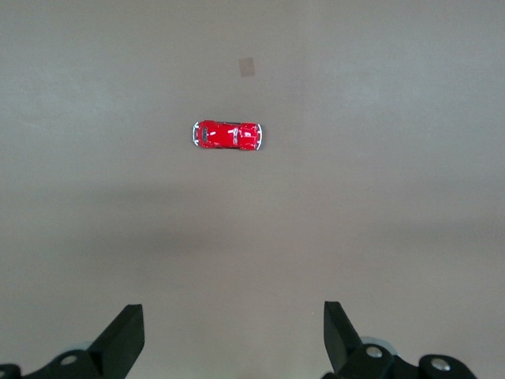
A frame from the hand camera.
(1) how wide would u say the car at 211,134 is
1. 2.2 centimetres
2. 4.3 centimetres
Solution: 2. 4.3 centimetres
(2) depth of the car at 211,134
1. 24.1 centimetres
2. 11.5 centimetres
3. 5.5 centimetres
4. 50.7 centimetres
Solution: 4. 50.7 centimetres
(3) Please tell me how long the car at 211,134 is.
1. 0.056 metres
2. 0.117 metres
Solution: 2. 0.117 metres
